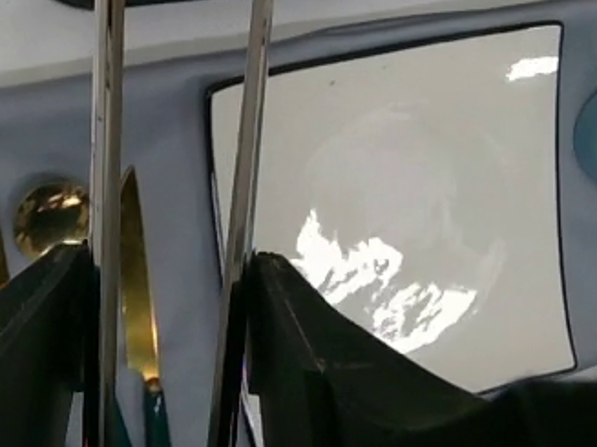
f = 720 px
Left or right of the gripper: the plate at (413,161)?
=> right
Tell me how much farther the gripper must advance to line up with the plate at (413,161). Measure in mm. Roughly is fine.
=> 177
